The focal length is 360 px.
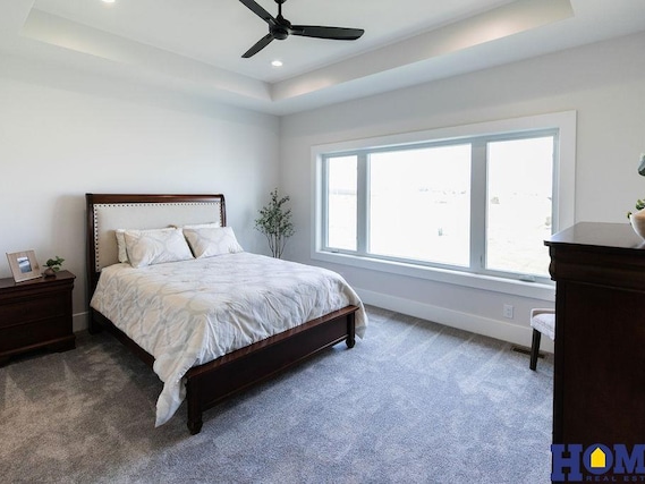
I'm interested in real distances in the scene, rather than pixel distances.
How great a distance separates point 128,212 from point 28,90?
136 centimetres

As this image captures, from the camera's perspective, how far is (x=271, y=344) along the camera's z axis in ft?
8.30

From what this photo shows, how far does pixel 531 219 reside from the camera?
331 centimetres

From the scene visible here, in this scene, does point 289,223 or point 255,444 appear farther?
point 289,223

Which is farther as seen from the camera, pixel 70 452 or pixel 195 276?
pixel 195 276

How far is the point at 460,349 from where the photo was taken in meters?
3.23

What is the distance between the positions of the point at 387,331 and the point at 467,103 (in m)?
2.42

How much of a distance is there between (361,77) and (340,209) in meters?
1.85

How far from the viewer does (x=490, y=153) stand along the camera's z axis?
11.6ft

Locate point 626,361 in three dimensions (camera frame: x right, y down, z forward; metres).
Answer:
(0.72, 0.28, 0.84)

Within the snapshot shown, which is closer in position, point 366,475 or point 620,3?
point 366,475

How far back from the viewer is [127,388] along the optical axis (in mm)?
2612

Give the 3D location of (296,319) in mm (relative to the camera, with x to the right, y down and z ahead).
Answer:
(-200, 596, 2776)

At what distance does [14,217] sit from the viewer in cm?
335

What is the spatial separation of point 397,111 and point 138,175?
3.02 metres

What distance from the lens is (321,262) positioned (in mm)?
5142

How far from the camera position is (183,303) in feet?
7.87

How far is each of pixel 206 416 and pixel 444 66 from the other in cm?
349

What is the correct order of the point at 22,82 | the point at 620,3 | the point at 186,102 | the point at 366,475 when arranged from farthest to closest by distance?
1. the point at 186,102
2. the point at 22,82
3. the point at 620,3
4. the point at 366,475

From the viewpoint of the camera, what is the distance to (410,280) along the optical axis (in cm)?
415

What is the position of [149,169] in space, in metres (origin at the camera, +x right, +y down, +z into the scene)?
(-2.00, -0.84, 4.17)

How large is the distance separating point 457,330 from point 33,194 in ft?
14.3

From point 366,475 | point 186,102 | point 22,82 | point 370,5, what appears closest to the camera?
point 366,475
